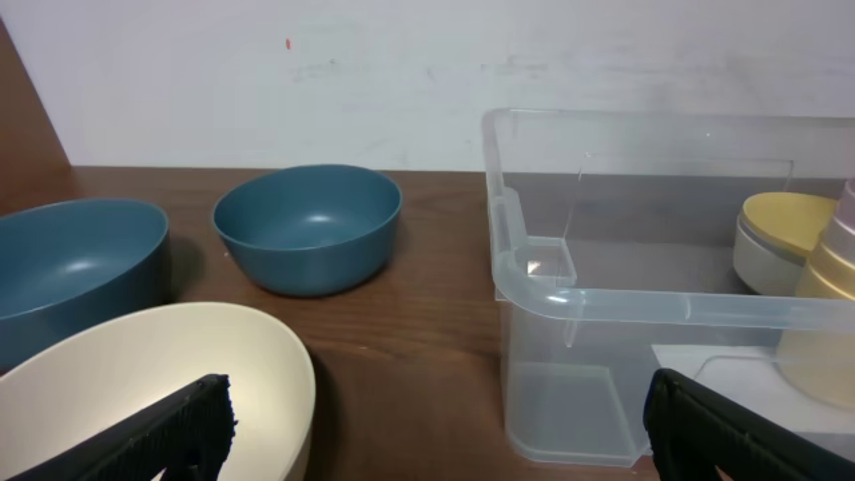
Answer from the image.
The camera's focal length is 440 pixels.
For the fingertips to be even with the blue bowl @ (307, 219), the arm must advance 0.364 m.
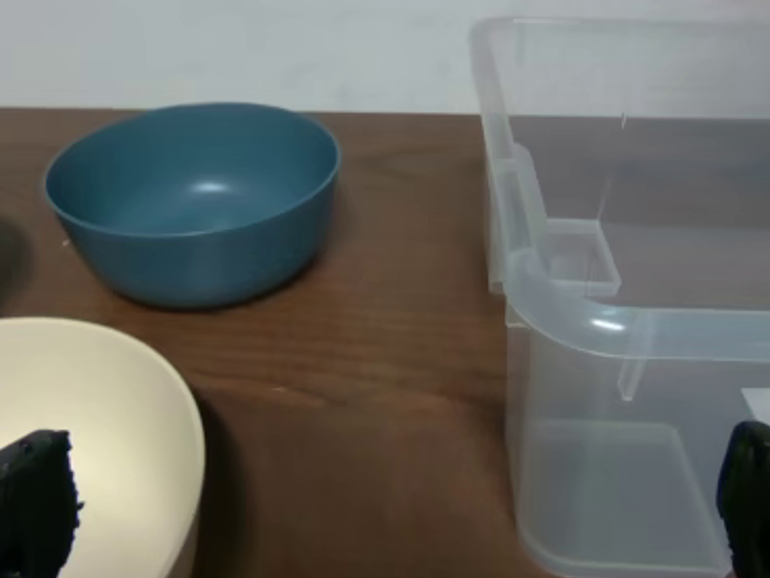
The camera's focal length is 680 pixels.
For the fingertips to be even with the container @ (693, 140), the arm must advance 0.317 m.
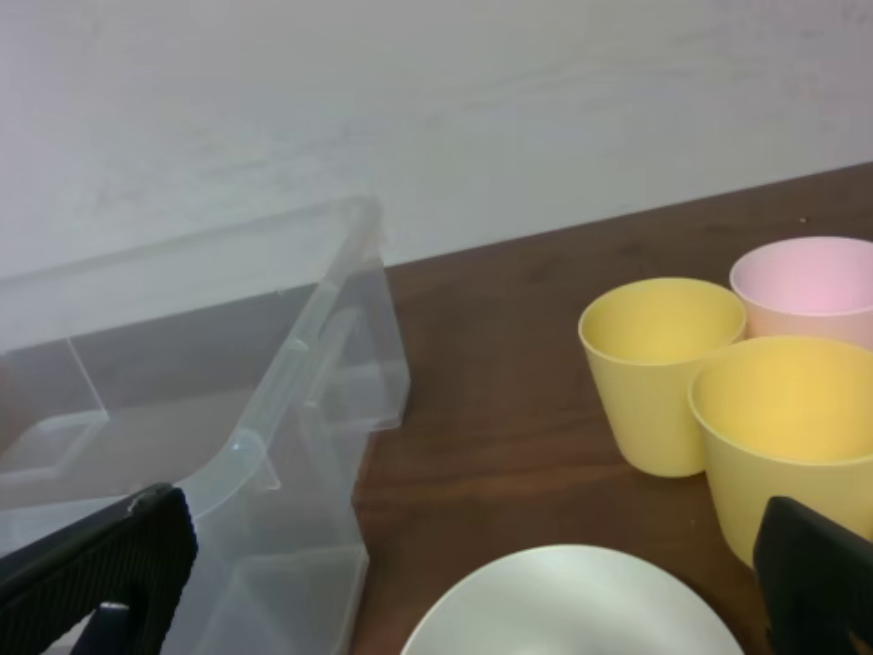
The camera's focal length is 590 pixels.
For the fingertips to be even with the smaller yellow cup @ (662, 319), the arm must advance 0.217 m.
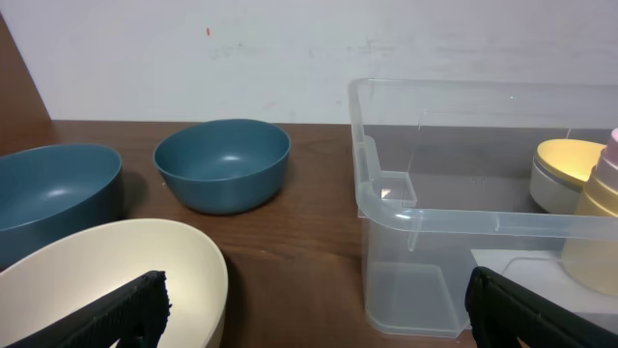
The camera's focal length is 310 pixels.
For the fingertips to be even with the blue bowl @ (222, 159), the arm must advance 0.364 m.
